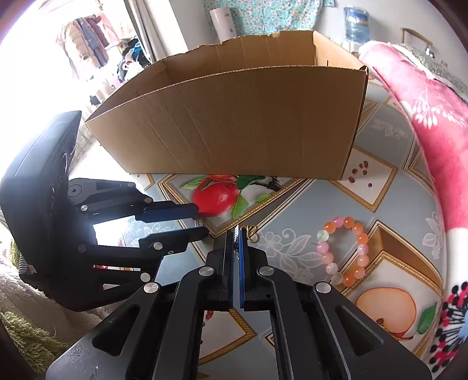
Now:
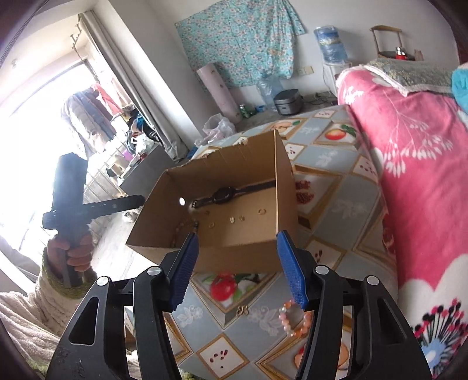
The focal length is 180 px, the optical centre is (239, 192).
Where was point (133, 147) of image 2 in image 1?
[124, 73]
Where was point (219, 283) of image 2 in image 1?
[209, 188]
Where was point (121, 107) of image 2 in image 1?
[120, 37]
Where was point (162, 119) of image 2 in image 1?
[160, 50]
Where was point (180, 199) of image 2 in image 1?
hidden
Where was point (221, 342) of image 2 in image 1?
hidden
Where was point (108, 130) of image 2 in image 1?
[100, 56]
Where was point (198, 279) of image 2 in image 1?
[174, 183]
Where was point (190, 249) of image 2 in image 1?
on the gripper
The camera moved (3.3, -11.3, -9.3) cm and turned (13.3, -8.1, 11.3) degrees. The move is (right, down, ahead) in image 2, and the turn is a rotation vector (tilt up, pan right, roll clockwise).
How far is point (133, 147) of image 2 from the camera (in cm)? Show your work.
Same point in image 1: (124, 73)
Lens distortion: too large to triangulate
Estimated depth ≈ 186.1 cm
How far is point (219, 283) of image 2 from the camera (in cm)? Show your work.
Same point in image 1: (209, 188)
Lens distortion: too large to triangulate
Estimated depth ≈ 28.0 cm
